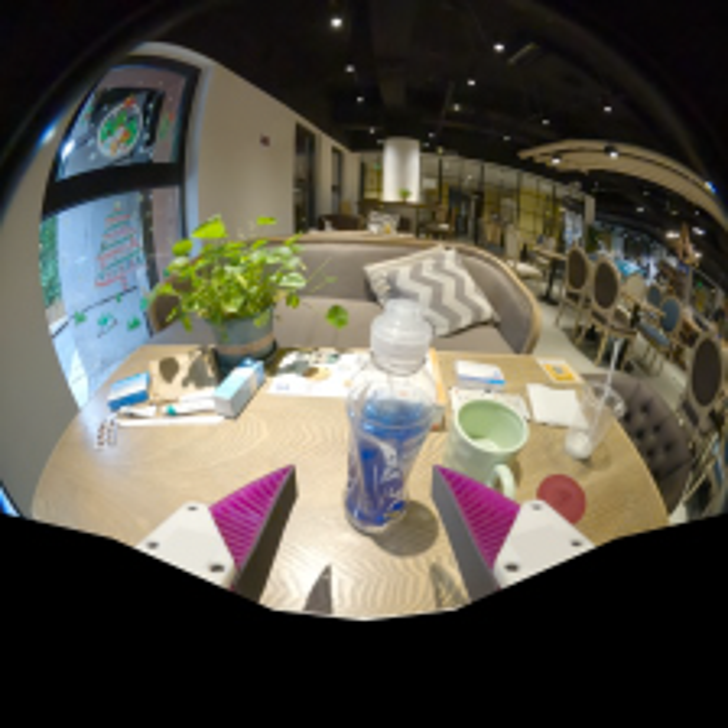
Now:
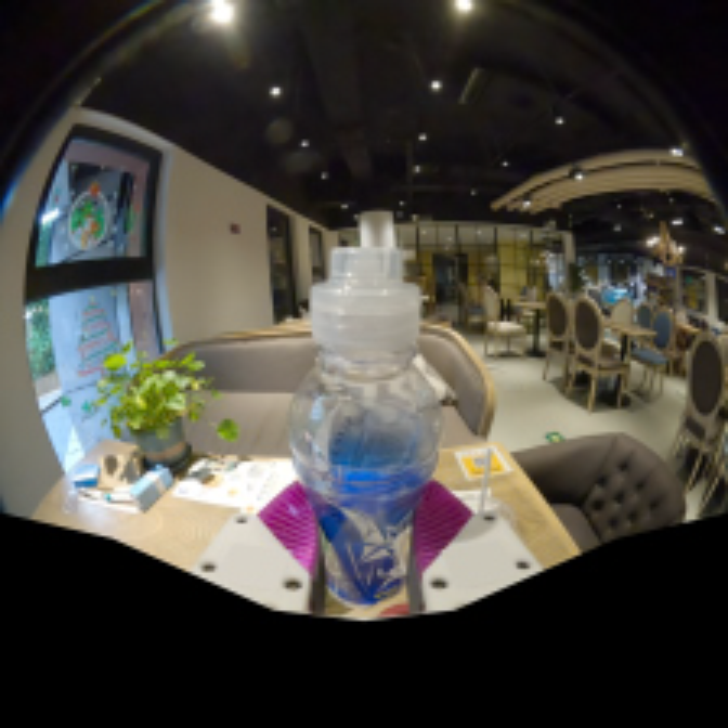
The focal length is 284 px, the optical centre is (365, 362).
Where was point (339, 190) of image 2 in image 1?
[368, 115]
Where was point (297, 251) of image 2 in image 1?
[319, 168]
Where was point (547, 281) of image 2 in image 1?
[562, 235]
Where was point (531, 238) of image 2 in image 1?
[553, 192]
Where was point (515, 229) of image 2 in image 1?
[538, 180]
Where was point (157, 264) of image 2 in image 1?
[188, 171]
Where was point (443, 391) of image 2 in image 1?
[488, 312]
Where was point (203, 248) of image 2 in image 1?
[234, 157]
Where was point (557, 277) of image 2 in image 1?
[572, 235]
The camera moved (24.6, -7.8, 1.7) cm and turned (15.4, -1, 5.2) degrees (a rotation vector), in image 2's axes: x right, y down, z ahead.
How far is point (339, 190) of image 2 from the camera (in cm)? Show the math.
Match in image 1: (368, 115)
Lens distortion: too large to triangulate
Depth ≈ 460.0 cm
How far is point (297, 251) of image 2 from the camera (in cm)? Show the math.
Match in image 1: (319, 168)
Lens distortion: too large to triangulate
Depth ≈ 450.5 cm
